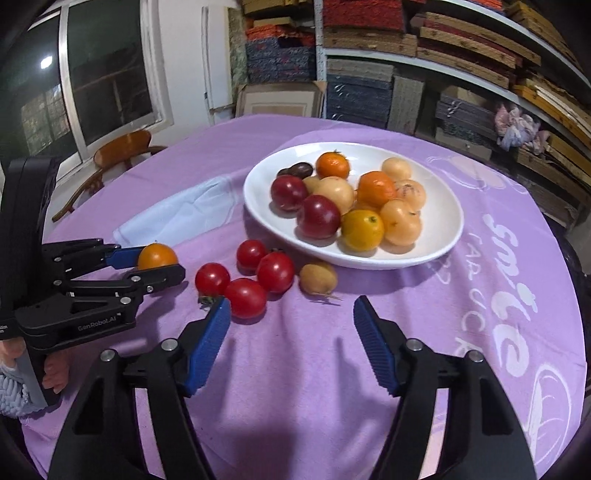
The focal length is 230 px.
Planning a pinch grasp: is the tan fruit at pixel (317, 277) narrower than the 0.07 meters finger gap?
Yes.
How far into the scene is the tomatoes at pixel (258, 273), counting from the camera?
About 0.175 meters.
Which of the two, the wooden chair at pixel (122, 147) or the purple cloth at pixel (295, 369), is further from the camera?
The wooden chair.
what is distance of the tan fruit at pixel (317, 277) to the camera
About 0.170 meters.
